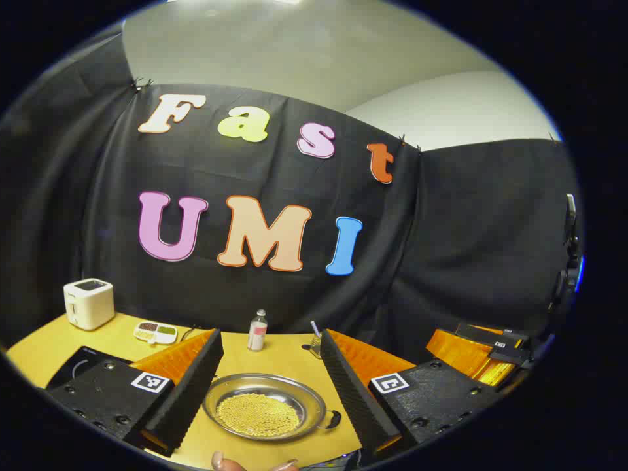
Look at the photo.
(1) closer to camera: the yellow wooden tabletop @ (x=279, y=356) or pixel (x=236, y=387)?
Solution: pixel (x=236, y=387)
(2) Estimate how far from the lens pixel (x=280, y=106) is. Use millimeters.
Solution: 792 mm
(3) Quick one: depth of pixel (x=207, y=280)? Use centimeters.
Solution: 72.8 cm
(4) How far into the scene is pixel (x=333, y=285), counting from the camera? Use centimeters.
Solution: 94.8 cm
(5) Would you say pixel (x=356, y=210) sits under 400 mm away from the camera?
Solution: no
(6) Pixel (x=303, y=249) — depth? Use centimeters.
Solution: 87.2 cm
